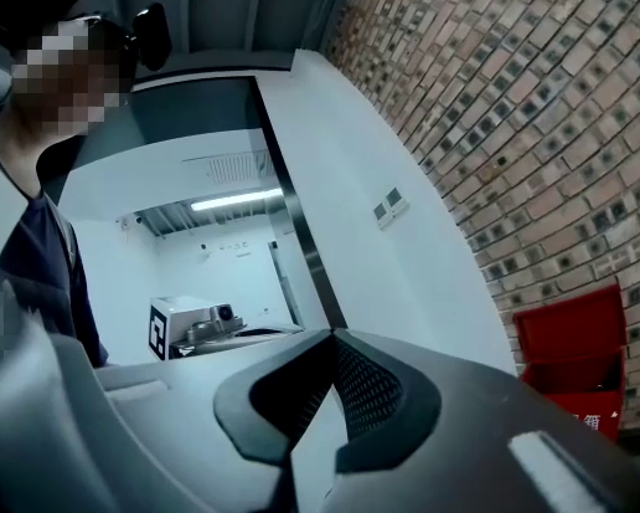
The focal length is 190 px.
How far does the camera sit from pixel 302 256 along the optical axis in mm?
618

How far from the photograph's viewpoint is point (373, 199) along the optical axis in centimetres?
72.6

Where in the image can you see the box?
(573,359)

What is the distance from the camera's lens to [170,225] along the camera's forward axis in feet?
10.622

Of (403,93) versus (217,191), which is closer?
(403,93)

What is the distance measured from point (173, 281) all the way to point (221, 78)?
3.565 metres

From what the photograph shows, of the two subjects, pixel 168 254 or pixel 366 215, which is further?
pixel 168 254

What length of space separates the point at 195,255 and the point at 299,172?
366.4cm

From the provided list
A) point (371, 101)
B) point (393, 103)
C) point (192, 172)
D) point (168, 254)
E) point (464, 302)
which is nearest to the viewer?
point (464, 302)

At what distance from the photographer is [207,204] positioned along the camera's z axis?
273.2 centimetres

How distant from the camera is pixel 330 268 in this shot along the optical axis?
0.622 meters

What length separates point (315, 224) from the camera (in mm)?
662

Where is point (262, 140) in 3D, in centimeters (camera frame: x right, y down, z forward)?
(-28.8, -54.7, 79.5)

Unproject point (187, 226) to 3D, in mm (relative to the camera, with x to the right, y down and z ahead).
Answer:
(-2752, -562, 3493)

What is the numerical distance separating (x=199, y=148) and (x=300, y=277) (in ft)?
5.502

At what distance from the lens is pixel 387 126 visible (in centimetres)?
73.3

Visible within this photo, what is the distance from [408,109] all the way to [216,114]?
1.351 metres

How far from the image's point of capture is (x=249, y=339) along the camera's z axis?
0.159 metres
